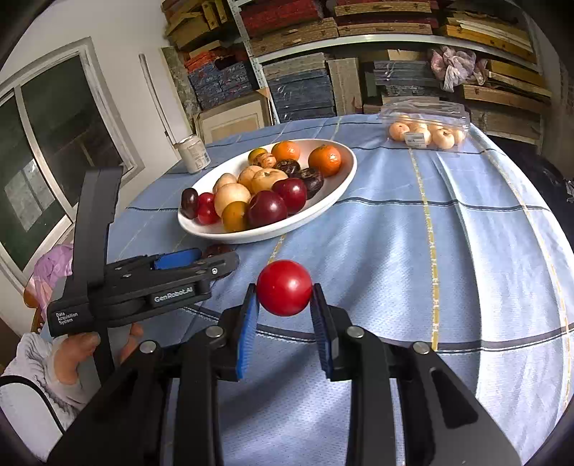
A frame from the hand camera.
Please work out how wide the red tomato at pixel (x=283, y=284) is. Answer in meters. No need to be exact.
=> The width of the red tomato at pixel (x=283, y=284) is 0.03 m.
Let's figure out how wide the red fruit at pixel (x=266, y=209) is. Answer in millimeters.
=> The red fruit at pixel (x=266, y=209) is roughly 38 mm across.
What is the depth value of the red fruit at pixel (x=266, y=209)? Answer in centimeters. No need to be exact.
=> The red fruit at pixel (x=266, y=209) appears at a camera distance of 20 cm.
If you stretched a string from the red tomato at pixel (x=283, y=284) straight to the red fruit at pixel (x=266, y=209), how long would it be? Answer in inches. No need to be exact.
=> In the real scene, the red tomato at pixel (x=283, y=284) and the red fruit at pixel (x=266, y=209) are separated by 4 in, point to point.
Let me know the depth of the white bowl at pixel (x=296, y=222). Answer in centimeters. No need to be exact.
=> The depth of the white bowl at pixel (x=296, y=222) is 20 cm.
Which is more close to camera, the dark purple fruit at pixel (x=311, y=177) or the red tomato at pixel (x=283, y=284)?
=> Depth-wise, of the dark purple fruit at pixel (x=311, y=177) and the red tomato at pixel (x=283, y=284), the nearer is the red tomato.
